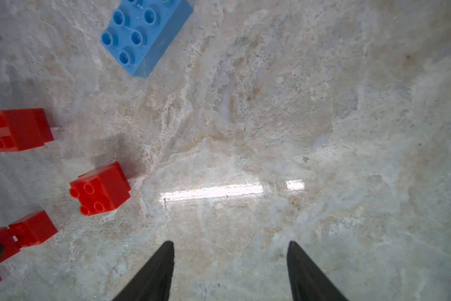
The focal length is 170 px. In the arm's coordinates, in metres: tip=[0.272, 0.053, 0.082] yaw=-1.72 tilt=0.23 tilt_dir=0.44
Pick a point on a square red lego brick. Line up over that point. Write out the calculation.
Square red lego brick: pixel (100, 189)
Going straight down, the gripper lands at: (245, 188)
Gap right in the image: about -0.116 m
Gap up in the image: about 0.010 m
Image right, in the arm's axes = (cos(yaw), sin(yaw)) = (cos(-1.72), sin(-1.72)) = (-0.149, -0.989)
Image up, in the arm's axes = (-sin(yaw), cos(yaw)) = (0.989, -0.149)
Move = gap right * image right + gap up * image up = -0.116 * (-0.149, -0.989) + 0.010 * (0.989, -0.149) = (0.027, 0.113) m
Goal = tip + move = (0.272, 0.053) + (0.027, 0.113) = (0.299, 0.166) m
Distance to move = sqrt(0.027^2 + 0.113^2) = 0.116 m
Lined up to begin with (within 0.02 m)? 0.116 >= 0.02, so no
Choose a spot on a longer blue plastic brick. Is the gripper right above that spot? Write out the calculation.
Longer blue plastic brick: pixel (146, 23)
Going straight down, the gripper lands at: (245, 188)
Gap right in the image: about -0.066 m
Gap up in the image: about 0.121 m
Image right, in the arm's axes = (cos(yaw), sin(yaw)) = (cos(-1.72), sin(-1.72)) = (-0.149, -0.989)
Image up, in the arm's axes = (-sin(yaw), cos(yaw)) = (0.989, -0.149)
Move = gap right * image right + gap up * image up = -0.066 * (-0.149, -0.989) + 0.121 * (0.989, -0.149) = (0.130, 0.047) m
Goal = tip + move = (0.272, 0.053) + (0.130, 0.047) = (0.402, 0.100) m
Distance to move = sqrt(0.130^2 + 0.047^2) = 0.138 m
Lined up (within 0.02 m)? 0.138 >= 0.02, so no
